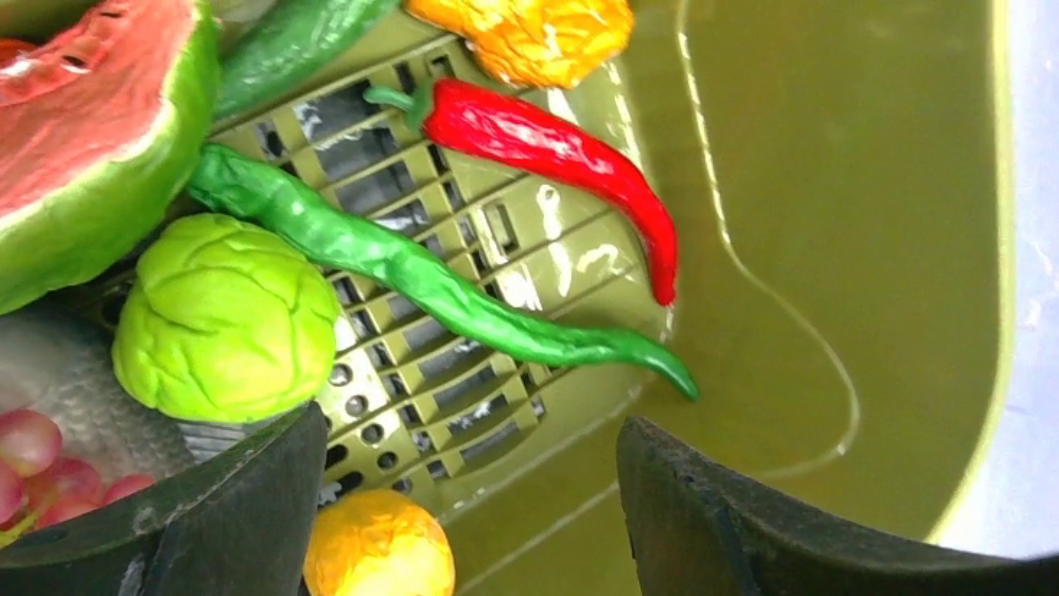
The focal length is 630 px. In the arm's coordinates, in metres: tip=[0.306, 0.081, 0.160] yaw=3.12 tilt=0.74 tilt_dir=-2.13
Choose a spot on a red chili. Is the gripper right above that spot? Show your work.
Red chili: at (475, 121)
Where the gripper would land: (346, 330)
Offset right in the picture: about 0.043 m
Offset up in the picture: about 0.080 m
Picture right, in the arm's axes = (cos(yaw), sin(yaw)) = (cos(3.12), sin(3.12)) = (-1.000, 0.022)
Picture up, in the arm's axes = (-sin(yaw), cos(yaw)) = (-0.022, -1.000)
Move = offset right * picture right + offset up * picture up = 0.043 * (-1.000, 0.022) + 0.080 * (-0.022, -1.000) = (-0.045, -0.079) m
Target = tip + move = (0.306, 0.081) + (-0.045, -0.079) = (0.261, 0.002) m
Distance to move = sqrt((-0.045)^2 + (-0.079)^2) = 0.091 m
Lined up (within 0.02 m)? 0.091 >= 0.02, so no
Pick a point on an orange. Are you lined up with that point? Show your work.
Orange: at (377, 563)
Where the gripper would land: (346, 330)
Offset right in the picture: about -0.005 m, after correcting for the viewing angle (in raw pixels, the point is right of the landing spot)
Offset up in the picture: about -0.077 m
Picture right, in the arm's axes = (cos(yaw), sin(yaw)) = (cos(3.12), sin(3.12)) = (-1.000, 0.022)
Picture up, in the arm's axes = (-sin(yaw), cos(yaw)) = (-0.022, -1.000)
Move = offset right * picture right + offset up * picture up = -0.005 * (-1.000, 0.022) + (-0.077) * (-0.022, -1.000) = (0.007, 0.077) m
Target = tip + move = (0.306, 0.081) + (0.007, 0.077) = (0.313, 0.158) m
Distance to move = sqrt(0.007^2 + 0.077^2) = 0.077 m
Lined up (within 0.02 m)? 0.077 >= 0.02, so no
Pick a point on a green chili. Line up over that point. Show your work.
Green chili: at (245, 188)
Where the gripper would land: (346, 330)
Offset right in the picture: about -0.037 m
Offset up in the picture: about 0.057 m
Picture right, in the arm's axes = (cos(yaw), sin(yaw)) = (cos(3.12), sin(3.12)) = (-1.000, 0.022)
Picture up, in the arm's axes = (-sin(yaw), cos(yaw)) = (-0.022, -1.000)
Move = offset right * picture right + offset up * picture up = -0.037 * (-1.000, 0.022) + 0.057 * (-0.022, -1.000) = (0.036, -0.058) m
Target = tip + move = (0.306, 0.081) + (0.036, -0.058) = (0.342, 0.023) m
Distance to move = sqrt(0.036^2 + (-0.058)^2) = 0.068 m
Lined up before moving (within 0.02 m)? 0.068 >= 0.02, so no
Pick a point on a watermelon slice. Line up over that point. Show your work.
Watermelon slice: at (38, 143)
Where the gripper would land: (346, 330)
Offset right in the picture: about -0.086 m
Offset up in the picture: about 0.067 m
Picture right, in the arm's axes = (cos(yaw), sin(yaw)) = (cos(3.12), sin(3.12)) = (-1.000, 0.022)
Picture up, in the arm's axes = (-sin(yaw), cos(yaw)) = (-0.022, -1.000)
Move = offset right * picture right + offset up * picture up = -0.086 * (-1.000, 0.022) + 0.067 * (-0.022, -1.000) = (0.085, -0.069) m
Target = tip + move = (0.306, 0.081) + (0.085, -0.069) = (0.391, 0.012) m
Distance to move = sqrt(0.085^2 + (-0.069)^2) = 0.109 m
Lined up before moving (within 0.02 m)? 0.109 >= 0.02, so no
